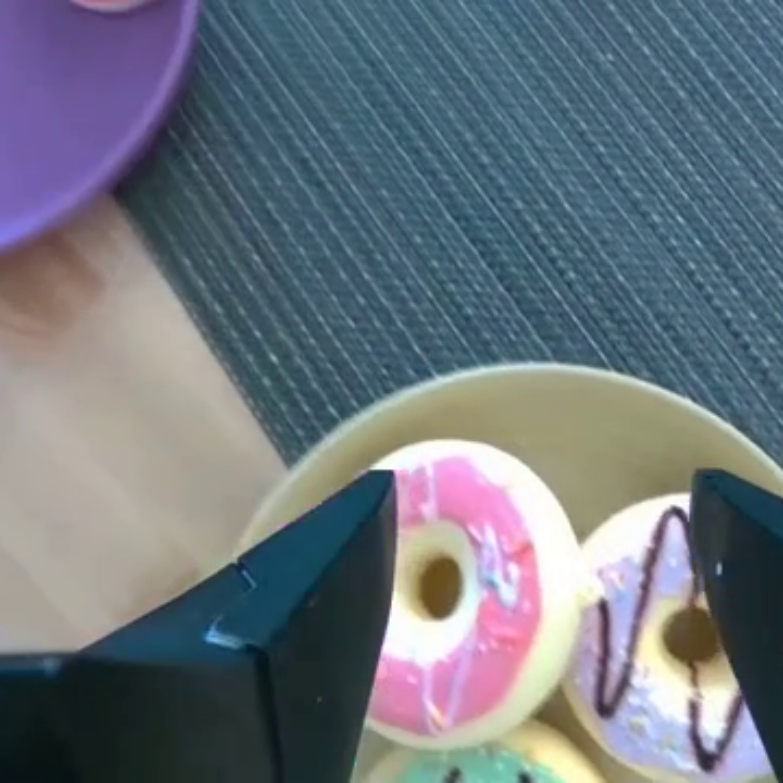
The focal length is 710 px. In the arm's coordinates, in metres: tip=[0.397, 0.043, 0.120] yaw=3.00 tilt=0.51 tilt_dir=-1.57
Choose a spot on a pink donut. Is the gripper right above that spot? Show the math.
Pink donut: pixel (451, 577)
Going straight down, the gripper lands at: (556, 505)
Offset right in the picture ≈ -0.030 m
Offset up in the picture ≈ -0.020 m
Picture right, in the arm's axes = (cos(yaw), sin(yaw)) = (cos(3.00), sin(3.00)) = (-0.990, 0.141)
Picture up, in the arm's axes = (-sin(yaw), cos(yaw)) = (-0.141, -0.990)
Move = offset right * picture right + offset up * picture up = -0.030 * (-0.990, 0.141) + (-0.020) * (-0.141, -0.990) = (0.033, 0.016) m
New position = tip + move = (0.397, 0.043) + (0.033, 0.016) = (0.430, 0.059) m
Length of the move = sqrt(0.033^2 + 0.016^2) = 0.037 m
Lined up (within 0.02 m)? 0.037 >= 0.02, so no
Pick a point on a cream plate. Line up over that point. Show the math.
Cream plate: pixel (518, 403)
Going straight down, the gripper lands at: (556, 505)
Offset right in the picture ≈ -0.011 m
Offset up in the picture ≈ 0.031 m
Picture right, in the arm's axes = (cos(yaw), sin(yaw)) = (cos(3.00), sin(3.00)) = (-0.990, 0.141)
Picture up, in the arm's axes = (-sin(yaw), cos(yaw)) = (-0.141, -0.990)
Move = offset right * picture right + offset up * picture up = -0.011 * (-0.990, 0.141) + 0.031 * (-0.141, -0.990) = (0.007, -0.032) m
New position = tip + move = (0.397, 0.043) + (0.007, -0.032) = (0.404, 0.011) m
Length of the move = sqrt(0.007^2 + (-0.032)^2) = 0.033 m
Lined up before the move (within 0.02 m)? 0.033 >= 0.02, so no
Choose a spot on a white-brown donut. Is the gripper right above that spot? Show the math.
White-brown donut: pixel (657, 631)
Going straight down, the gripper lands at: (556, 505)
Offset right in the picture ≈ 0.028 m
Offset up in the picture ≈ -0.036 m
Picture right, in the arm's axes = (cos(yaw), sin(yaw)) = (cos(3.00), sin(3.00)) = (-0.990, 0.141)
Picture up, in the arm's axes = (-sin(yaw), cos(yaw)) = (-0.141, -0.990)
Move = offset right * picture right + offset up * picture up = 0.028 * (-0.990, 0.141) + (-0.036) * (-0.141, -0.990) = (-0.023, 0.040) m
New position = tip + move = (0.397, 0.043) + (-0.023, 0.040) = (0.374, 0.083) m
Length of the move = sqrt((-0.023)^2 + 0.040^2) = 0.046 m
Lined up (within 0.02 m)? 0.046 >= 0.02, so no
